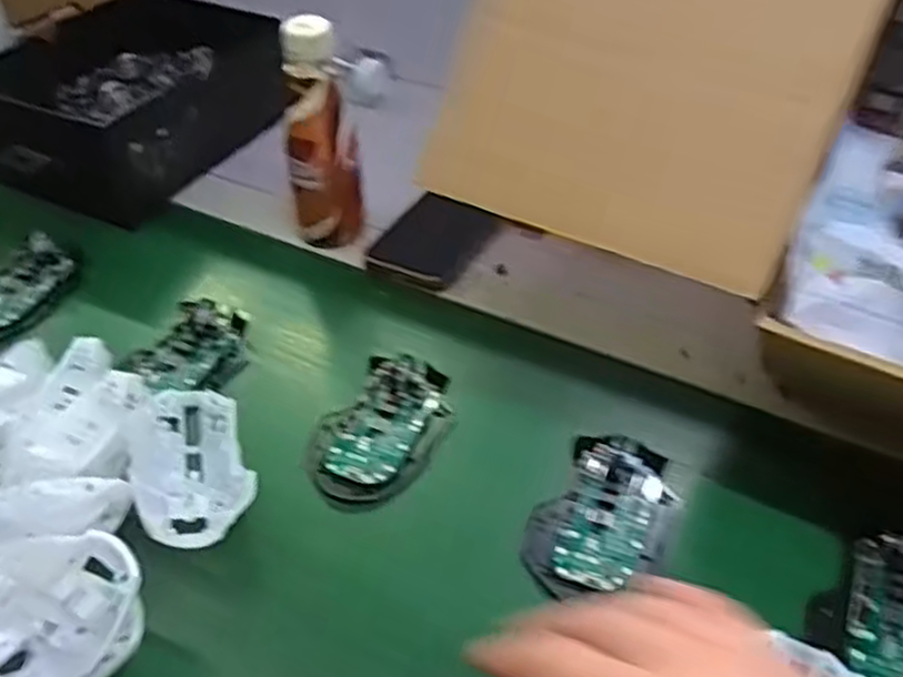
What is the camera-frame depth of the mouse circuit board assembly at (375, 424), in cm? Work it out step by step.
Edges: (433, 366), (327, 500)
Real size across the line of sight ~ 10.9 cm
Apparent size = sqrt((433 - 327)**2 + (500 - 366)**2) = 171 px
Focal length ~ 840 px
Distance = focal length * real size / apparent size = 840 * 10.9 / 171 = 53.5 cm
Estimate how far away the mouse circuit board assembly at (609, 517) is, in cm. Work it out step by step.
Edges: (599, 436), (599, 593)
Real size across the line of sight ~ 9.1 cm
Apparent size = 593 - 436 = 157 px
Distance = focal length * real size / apparent size = 840 * 9.1 / 157 = 48.7 cm
